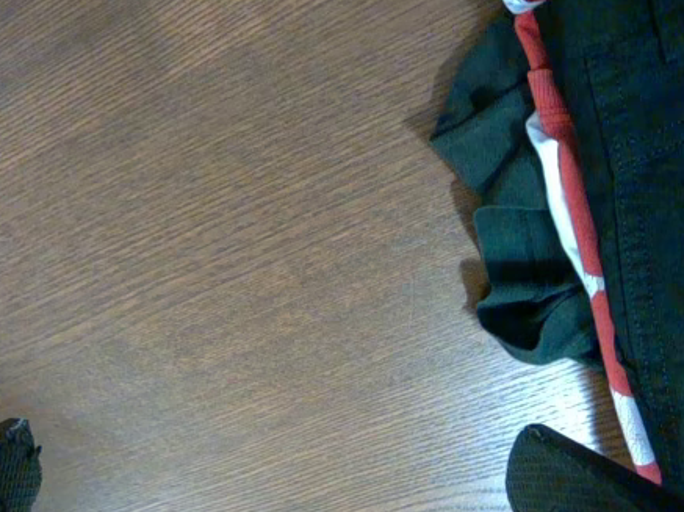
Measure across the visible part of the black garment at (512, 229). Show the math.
Actual size: about 14.6 cm
Edge pixels: (468, 57), (546, 362)
Size in pixels = sqrt((546 - 468)^2 + (362 - 57)^2) = 315 px
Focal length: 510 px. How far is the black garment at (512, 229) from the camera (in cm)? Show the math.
Depth = focal length * actual size / size in pixels = 510 * 14.6 / 315 = 23.6 cm
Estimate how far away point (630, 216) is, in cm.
20.6
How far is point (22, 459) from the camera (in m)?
0.09
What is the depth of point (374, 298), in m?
0.26
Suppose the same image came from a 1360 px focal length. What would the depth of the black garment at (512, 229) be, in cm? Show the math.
Depth = focal length * actual size / size in pixels = 1360 * 14.6 / 315 = 63.0 cm
